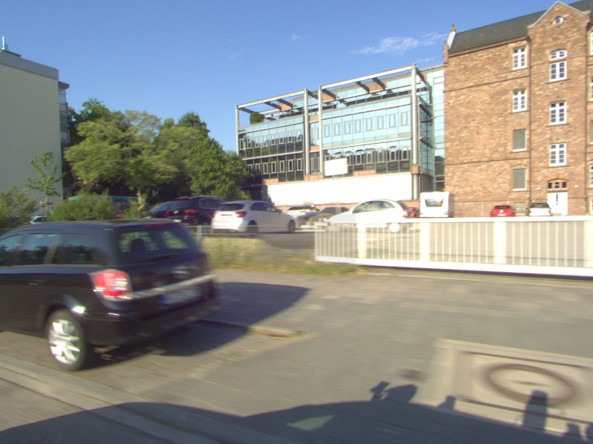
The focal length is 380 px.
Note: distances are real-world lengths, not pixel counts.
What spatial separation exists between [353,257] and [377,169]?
38847 millimetres

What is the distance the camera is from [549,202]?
37071 millimetres

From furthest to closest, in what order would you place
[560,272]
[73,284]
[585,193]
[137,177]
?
[585,193] > [137,177] > [560,272] > [73,284]

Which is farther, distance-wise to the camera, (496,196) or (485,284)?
(496,196)

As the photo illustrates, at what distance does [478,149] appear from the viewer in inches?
1586

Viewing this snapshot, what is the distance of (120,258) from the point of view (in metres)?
3.69

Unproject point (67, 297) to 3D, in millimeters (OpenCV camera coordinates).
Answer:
(-2280, 727, 3642)

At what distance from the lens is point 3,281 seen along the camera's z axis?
416 centimetres

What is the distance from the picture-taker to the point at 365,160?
46450 millimetres

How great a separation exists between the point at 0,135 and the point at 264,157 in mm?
30495

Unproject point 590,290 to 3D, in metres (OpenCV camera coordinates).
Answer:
(4.71, 1.07, 6.25)

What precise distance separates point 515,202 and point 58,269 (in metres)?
42.5

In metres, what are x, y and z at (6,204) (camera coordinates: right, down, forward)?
(-15.59, -0.93, 19.60)

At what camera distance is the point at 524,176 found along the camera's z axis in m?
38.6

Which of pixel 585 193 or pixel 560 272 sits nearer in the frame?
pixel 560 272

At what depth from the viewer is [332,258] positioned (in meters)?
8.31

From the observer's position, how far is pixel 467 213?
40930 millimetres

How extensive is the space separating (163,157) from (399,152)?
36822mm

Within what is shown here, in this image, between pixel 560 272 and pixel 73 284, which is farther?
pixel 560 272

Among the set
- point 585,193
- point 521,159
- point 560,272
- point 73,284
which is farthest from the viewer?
point 521,159

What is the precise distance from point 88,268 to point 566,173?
42.5 meters

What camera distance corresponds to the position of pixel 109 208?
16026 mm

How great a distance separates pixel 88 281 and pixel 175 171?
8.54 meters
